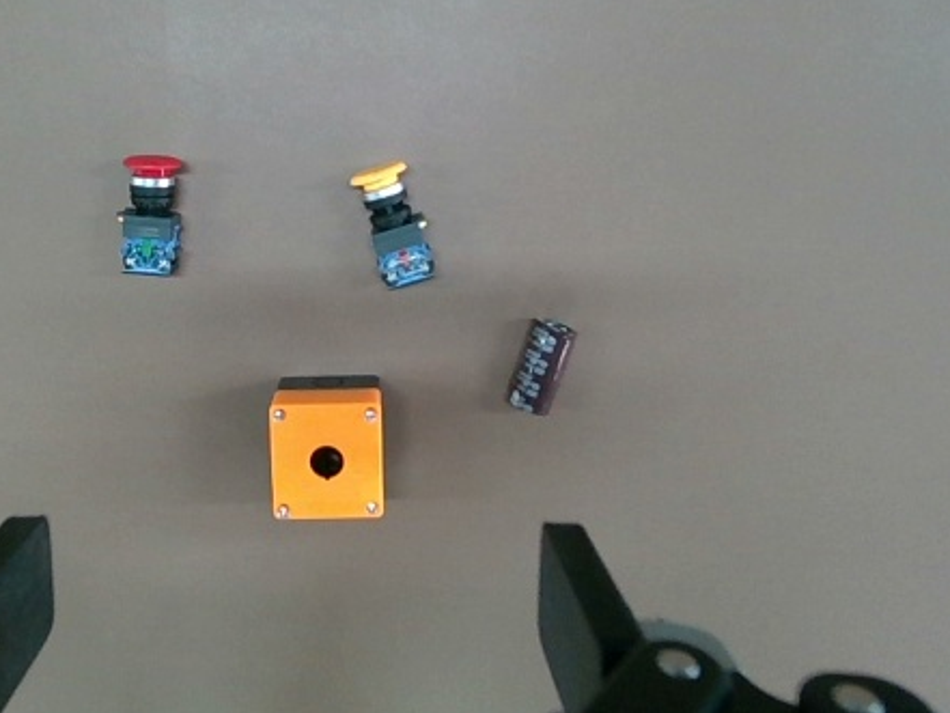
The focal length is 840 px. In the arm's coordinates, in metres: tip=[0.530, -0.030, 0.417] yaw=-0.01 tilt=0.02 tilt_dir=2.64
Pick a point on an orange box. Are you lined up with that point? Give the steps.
Orange box: at (322, 418)
Going straight down, the gripper lands at: (349, 262)
Gap right in the picture ≈ -0.017 m
Gap up in the picture ≈ -0.093 m
Picture right, in the arm's axes = (cos(yaw), sin(yaw)) = (cos(-0.01), sin(-0.01)) = (1.000, -0.010)
Picture up, in the arm's axes = (-sin(yaw), cos(yaw)) = (0.010, 1.000)
Move = gap right · picture right + gap up · picture up = -0.017 · (1.000, -0.010) + (-0.093) · (0.010, 1.000) = (-0.018, -0.093) m
Target = tip + move = (0.530, -0.030) + (-0.018, -0.093) = (0.512, -0.123) m
Length of the move = √((-0.018)² + (-0.093)²) = 0.095 m
Lined up (within 0.02 m)? 0.095 ≥ 0.02, so no
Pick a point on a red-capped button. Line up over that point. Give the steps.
Red-capped button: at (149, 166)
Going straight down, the gripper lands at: (349, 262)
Gap right in the picture ≈ -0.130 m
Gap up in the picture ≈ 0.068 m
Picture right, in the arm's axes = (cos(yaw), sin(yaw)) = (cos(-0.01), sin(-0.01)) = (1.000, -0.010)
Picture up, in the arm's axes = (-sin(yaw), cos(yaw)) = (0.010, 1.000)
Move = gap right · picture right + gap up · picture up = -0.130 · (1.000, -0.010) + 0.068 · (0.010, 1.000) = (-0.129, 0.069) m
Target = tip + move = (0.530, -0.030) + (-0.129, 0.069) = (0.401, 0.039) m
Length of the move = √((-0.129)² + 0.069²) = 0.146 m
Already lined up (within 0.02 m)? 0.146 ≥ 0.02, so no
